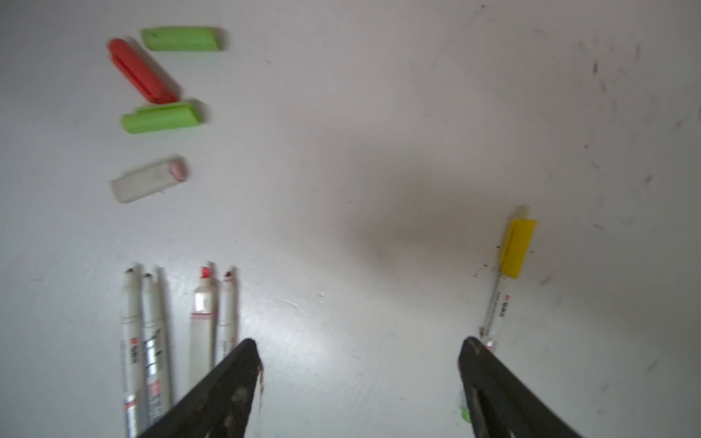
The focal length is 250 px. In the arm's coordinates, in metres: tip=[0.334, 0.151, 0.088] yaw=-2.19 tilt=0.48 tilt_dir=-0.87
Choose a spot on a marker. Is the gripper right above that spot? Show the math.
Marker: pixel (225, 342)
Where the gripper would land: (341, 291)
Gap right in the image ≈ -0.078 m
Gap up in the image ≈ -0.031 m
Image right, in the arm's axes = (cos(yaw), sin(yaw)) = (cos(-2.19), sin(-2.19)) = (-0.580, -0.814)
Image up, in the arm's axes = (-sin(yaw), cos(yaw)) = (0.814, -0.580)
Move = gap right × image right + gap up × image up = -0.078 × (-0.580, -0.814) + (-0.031) × (0.814, -0.580) = (0.020, 0.081) m
Target = tip + move = (0.334, 0.151) + (0.020, 0.081) = (0.354, 0.232) m
Distance to move = √(0.020² + 0.081²) = 0.083 m
Lined up (within 0.02 m)? 0.083 ≥ 0.02, so no
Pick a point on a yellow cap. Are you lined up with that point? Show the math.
Yellow cap: pixel (514, 248)
Where the gripper would land: (341, 291)
Gap right in the image ≈ 0.124 m
Gap up in the image ≈ 0.029 m
Image right, in the arm's axes = (cos(yaw), sin(yaw)) = (cos(-2.19), sin(-2.19)) = (-0.580, -0.814)
Image up, in the arm's axes = (-sin(yaw), cos(yaw)) = (0.814, -0.580)
Move = gap right × image right + gap up × image up = 0.124 × (-0.580, -0.814) + 0.029 × (0.814, -0.580) = (-0.048, -0.118) m
Target = tip + move = (0.334, 0.151) + (-0.048, -0.118) = (0.286, 0.033) m
Distance to move = √((-0.048)² + (-0.118)²) = 0.127 m
Lined up (within 0.02 m)? 0.127 ≥ 0.02, so no
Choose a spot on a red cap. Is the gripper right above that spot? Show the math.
Red cap: pixel (154, 90)
Where the gripper would land: (341, 291)
Gap right in the image ≈ -0.116 m
Gap up in the image ≈ 0.120 m
Image right, in the arm's axes = (cos(yaw), sin(yaw)) = (cos(-2.19), sin(-2.19)) = (-0.580, -0.814)
Image up, in the arm's axes = (-sin(yaw), cos(yaw)) = (0.814, -0.580)
Move = gap right × image right + gap up × image up = -0.116 × (-0.580, -0.814) + 0.120 × (0.814, -0.580) = (0.165, 0.025) m
Target = tip + move = (0.334, 0.151) + (0.165, 0.025) = (0.499, 0.176) m
Distance to move = √(0.165² + 0.025²) = 0.167 m
Lined up (within 0.02 m)? 0.167 ≥ 0.02, so no
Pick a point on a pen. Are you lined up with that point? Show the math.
Pen: pixel (132, 362)
Where the gripper would land: (341, 291)
Gap right in the image ≈ -0.134 m
Gap up in the image ≈ -0.041 m
Image right, in the arm's axes = (cos(yaw), sin(yaw)) = (cos(-2.19), sin(-2.19)) = (-0.580, -0.814)
Image up, in the arm's axes = (-sin(yaw), cos(yaw)) = (0.814, -0.580)
Move = gap right × image right + gap up × image up = -0.134 × (-0.580, -0.814) + (-0.041) × (0.814, -0.580) = (0.044, 0.133) m
Target = tip + move = (0.334, 0.151) + (0.044, 0.133) = (0.378, 0.284) m
Distance to move = √(0.044² + 0.133²) = 0.140 m
Lined up (within 0.02 m)? 0.140 ≥ 0.02, so no
